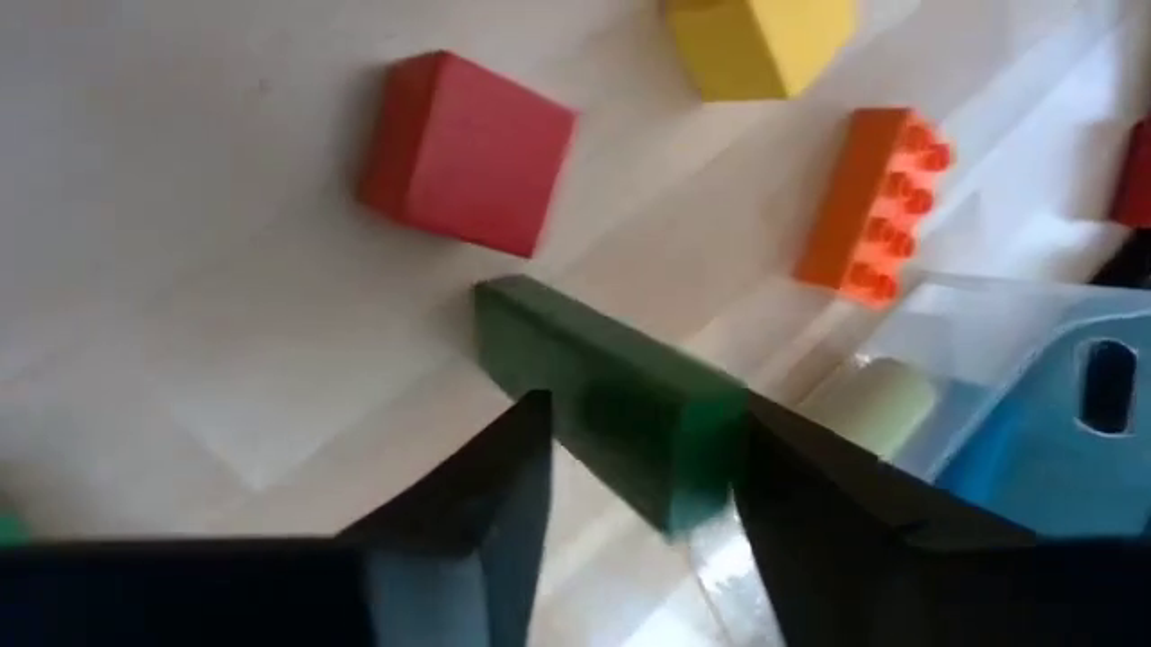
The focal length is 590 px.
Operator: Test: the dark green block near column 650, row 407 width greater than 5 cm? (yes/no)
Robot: No.
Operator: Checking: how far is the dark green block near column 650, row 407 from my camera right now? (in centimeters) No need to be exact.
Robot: 9 cm.
